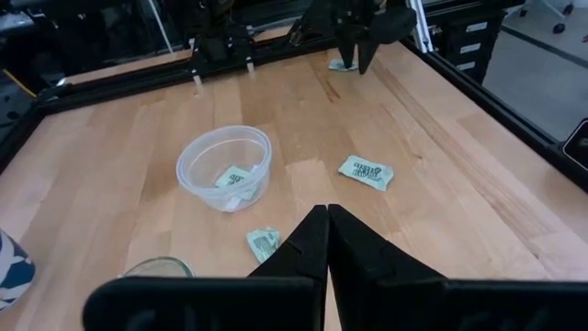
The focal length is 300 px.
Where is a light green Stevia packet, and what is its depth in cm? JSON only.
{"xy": [374, 174], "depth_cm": 34.1}
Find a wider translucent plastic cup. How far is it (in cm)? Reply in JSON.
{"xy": [233, 146], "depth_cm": 36.6}
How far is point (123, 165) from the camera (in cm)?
42.1
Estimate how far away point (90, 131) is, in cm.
50.3
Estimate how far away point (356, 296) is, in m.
0.07
